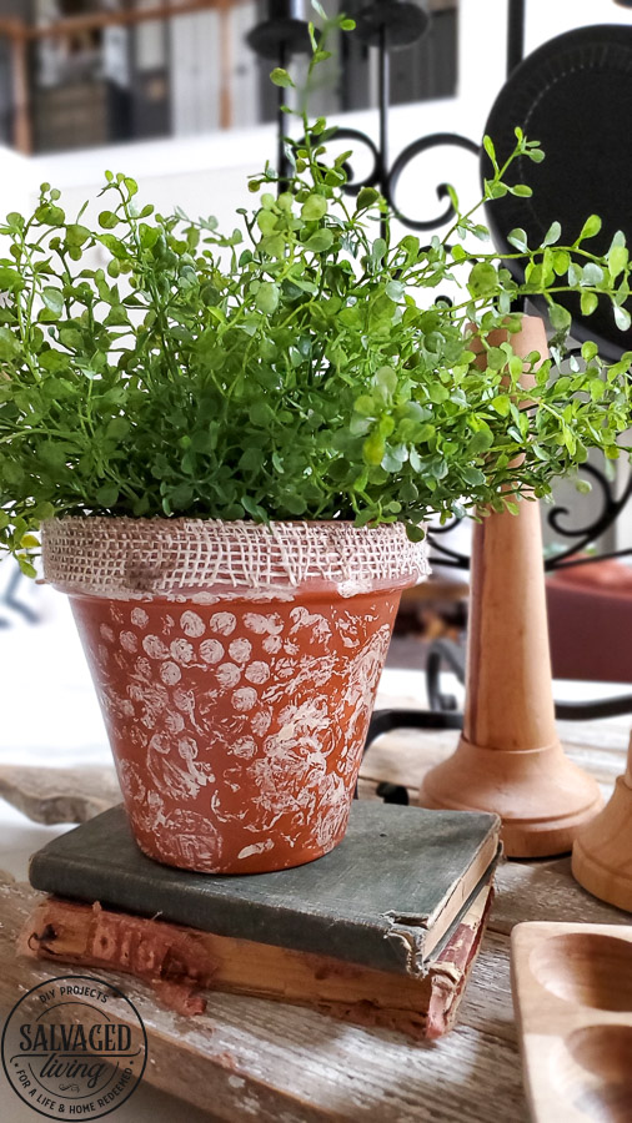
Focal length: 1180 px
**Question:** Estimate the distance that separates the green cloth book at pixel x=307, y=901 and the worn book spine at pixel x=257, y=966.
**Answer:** 35 mm.

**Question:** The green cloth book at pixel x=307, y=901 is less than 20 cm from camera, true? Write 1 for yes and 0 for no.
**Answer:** 0

